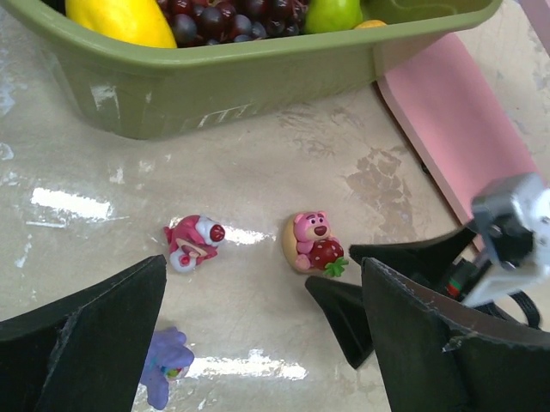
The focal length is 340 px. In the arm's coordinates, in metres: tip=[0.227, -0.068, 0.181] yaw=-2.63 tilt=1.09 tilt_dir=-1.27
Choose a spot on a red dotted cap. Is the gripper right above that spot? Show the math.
Red dotted cap: at (216, 232)
Spot straight below the gripper: (196, 271)
Gap right in the picture ≈ 0.003 m
Gap up in the picture ≈ 0.028 m
Picture right, in the arm's axes = (cos(yaw), sin(yaw)) = (cos(-2.63), sin(-2.63)) = (-0.872, -0.490)
Picture up, in the arm's axes = (-sin(yaw), cos(yaw)) = (0.490, -0.872)
Move = gap right × picture right + gap up × picture up = 0.003 × (-0.872, -0.490) + 0.028 × (0.490, -0.872) = (0.011, -0.026) m
New position = tip + move = (0.227, -0.068) + (0.011, -0.026) = (0.238, -0.094) m
Distance to move = √(0.011² + (-0.026)²) = 0.028 m
Lined up (within 0.02 m)? 0.028 ≥ 0.02, so no
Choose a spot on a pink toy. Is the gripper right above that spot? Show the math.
Pink toy: at (195, 238)
Spot straight below the gripper: (196, 271)
Gap right in the picture ≈ -0.011 m
Gap up in the picture ≈ 0.023 m
Picture right, in the arm's axes = (cos(yaw), sin(yaw)) = (cos(-2.63), sin(-2.63)) = (-0.872, -0.490)
Picture up, in the arm's axes = (-sin(yaw), cos(yaw)) = (0.490, -0.872)
Move = gap right × picture right + gap up × picture up = -0.011 × (-0.872, -0.490) + 0.023 × (0.490, -0.872) = (0.021, -0.015) m
New position = tip + move = (0.227, -0.068) + (0.021, -0.015) = (0.248, -0.083) m
Distance to move = √(0.021² + (-0.015)²) = 0.026 m
Lined up (within 0.02 m)? 0.026 ≥ 0.02, so no
